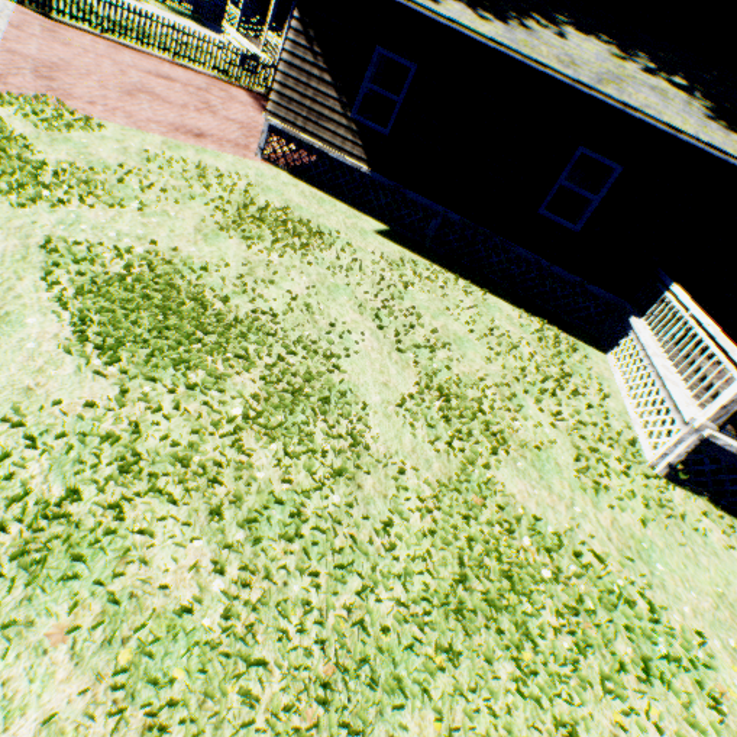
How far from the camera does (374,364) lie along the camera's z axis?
6660mm

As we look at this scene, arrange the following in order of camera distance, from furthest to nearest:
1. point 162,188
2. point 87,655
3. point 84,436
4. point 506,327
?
point 506,327 → point 162,188 → point 84,436 → point 87,655

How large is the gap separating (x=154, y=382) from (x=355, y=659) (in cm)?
306

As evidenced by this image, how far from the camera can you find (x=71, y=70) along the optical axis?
11135 mm

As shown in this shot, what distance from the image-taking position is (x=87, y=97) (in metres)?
10.1

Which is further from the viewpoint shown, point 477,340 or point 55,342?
point 477,340

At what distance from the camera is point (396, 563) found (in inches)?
171

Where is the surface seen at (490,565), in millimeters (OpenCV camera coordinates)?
(1190, 1917, 4806)

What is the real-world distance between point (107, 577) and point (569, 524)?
4830 millimetres

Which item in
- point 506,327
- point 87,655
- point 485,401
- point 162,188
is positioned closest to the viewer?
point 87,655

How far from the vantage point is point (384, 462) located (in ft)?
17.2

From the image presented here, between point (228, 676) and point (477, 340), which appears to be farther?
point (477, 340)

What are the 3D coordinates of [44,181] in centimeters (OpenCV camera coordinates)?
(-487, -281, 657)

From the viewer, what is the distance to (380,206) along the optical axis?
12973 mm

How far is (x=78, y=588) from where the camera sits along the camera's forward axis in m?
3.13

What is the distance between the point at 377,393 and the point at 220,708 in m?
3.77

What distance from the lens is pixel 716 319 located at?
1087 cm

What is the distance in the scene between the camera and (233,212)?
862cm

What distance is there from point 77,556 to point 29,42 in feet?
48.7

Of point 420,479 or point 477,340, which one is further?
point 477,340

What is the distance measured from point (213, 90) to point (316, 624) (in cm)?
1785

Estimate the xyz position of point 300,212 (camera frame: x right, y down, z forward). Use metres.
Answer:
(-1.54, -3.53, 10.06)

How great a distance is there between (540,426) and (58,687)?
636 cm
